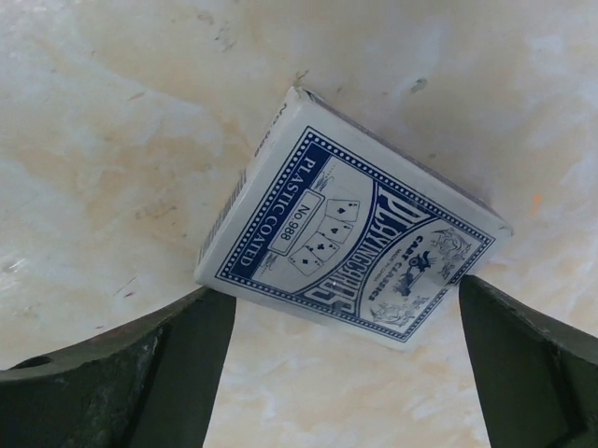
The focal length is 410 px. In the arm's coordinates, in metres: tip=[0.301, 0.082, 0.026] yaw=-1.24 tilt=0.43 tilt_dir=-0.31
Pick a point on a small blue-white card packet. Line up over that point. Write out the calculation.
Small blue-white card packet: at (347, 238)
Going straight down, the gripper lands at: (346, 282)
Offset right in the image ≈ -0.003 m
Offset up in the image ≈ 0.025 m
Image right, in the arm's axes = (cos(yaw), sin(yaw)) = (cos(-1.24), sin(-1.24)) = (0.325, -0.946)
Image up, in the arm's axes = (-sin(yaw), cos(yaw)) = (0.946, 0.325)
Move = offset right · image right + offset up · image up = -0.003 · (0.325, -0.946) + 0.025 · (0.946, 0.325) = (0.023, 0.011) m
Target = tip + move = (0.301, 0.082) + (0.023, 0.011) = (0.324, 0.093) m
Length of the move = √(0.023² + 0.011²) = 0.025 m
Already lined up (within 0.02 m)? 0.025 ≥ 0.02, so no
